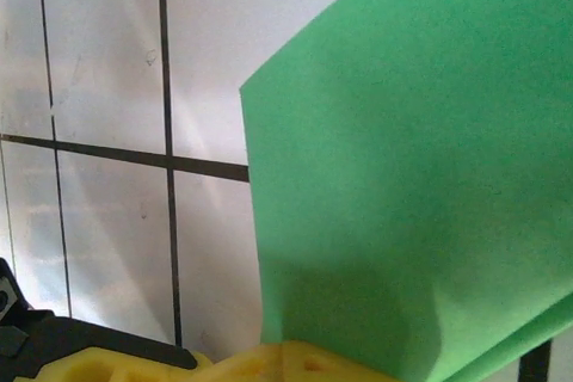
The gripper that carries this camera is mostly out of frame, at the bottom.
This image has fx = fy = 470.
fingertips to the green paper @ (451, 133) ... 0.8 inches to the right / 2.1 inches up / 0.4 inches back
